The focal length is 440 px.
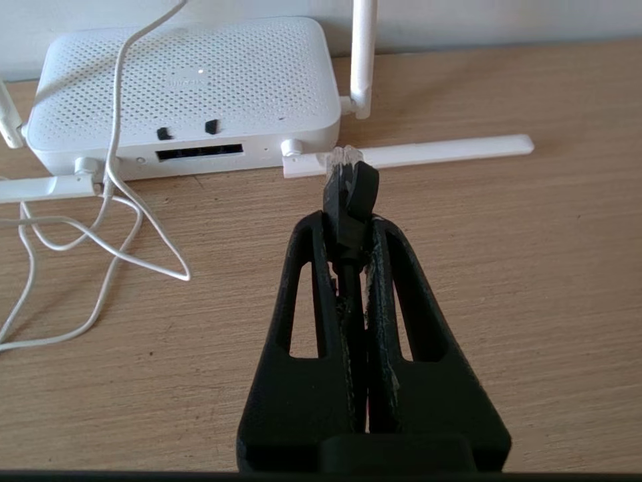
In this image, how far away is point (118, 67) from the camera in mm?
289

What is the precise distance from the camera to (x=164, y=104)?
0.286m

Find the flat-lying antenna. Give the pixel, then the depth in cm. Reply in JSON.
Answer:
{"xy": [429, 149], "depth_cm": 28.3}

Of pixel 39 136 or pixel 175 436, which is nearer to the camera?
pixel 175 436

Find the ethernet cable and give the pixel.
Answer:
(350, 190)

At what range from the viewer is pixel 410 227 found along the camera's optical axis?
10.77 inches

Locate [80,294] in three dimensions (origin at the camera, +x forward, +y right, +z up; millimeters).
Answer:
(264, -148, -33)

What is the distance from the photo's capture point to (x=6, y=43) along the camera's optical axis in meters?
0.305

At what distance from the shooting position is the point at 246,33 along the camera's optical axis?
1.052ft

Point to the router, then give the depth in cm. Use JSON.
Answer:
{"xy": [182, 80], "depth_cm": 29.7}

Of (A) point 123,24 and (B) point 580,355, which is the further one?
(A) point 123,24

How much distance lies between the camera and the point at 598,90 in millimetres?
341

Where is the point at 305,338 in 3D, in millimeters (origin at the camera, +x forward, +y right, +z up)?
(243, -9, -54)

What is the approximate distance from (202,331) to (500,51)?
1.055 feet

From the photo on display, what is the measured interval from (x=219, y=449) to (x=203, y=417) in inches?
0.73

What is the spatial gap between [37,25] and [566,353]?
0.396 metres

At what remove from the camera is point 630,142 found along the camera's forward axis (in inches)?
12.24

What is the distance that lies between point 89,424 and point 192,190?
15.5 centimetres

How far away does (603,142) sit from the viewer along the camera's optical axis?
0.310 metres

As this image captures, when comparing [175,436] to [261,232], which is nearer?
[175,436]
